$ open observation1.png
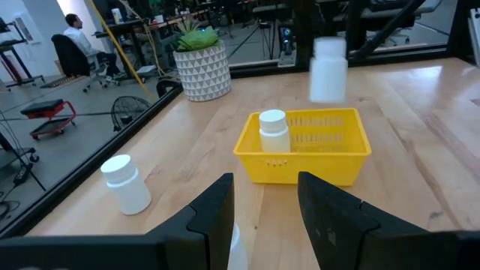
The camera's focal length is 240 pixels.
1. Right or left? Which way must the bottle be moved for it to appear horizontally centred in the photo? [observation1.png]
Right.
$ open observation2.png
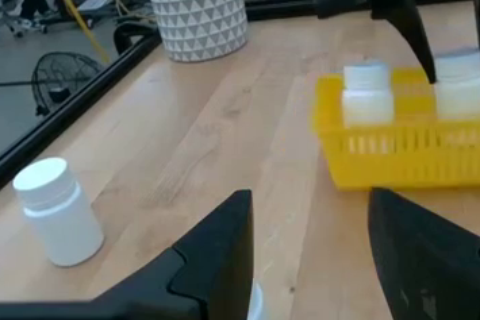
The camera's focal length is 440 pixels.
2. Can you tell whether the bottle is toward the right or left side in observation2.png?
Left.
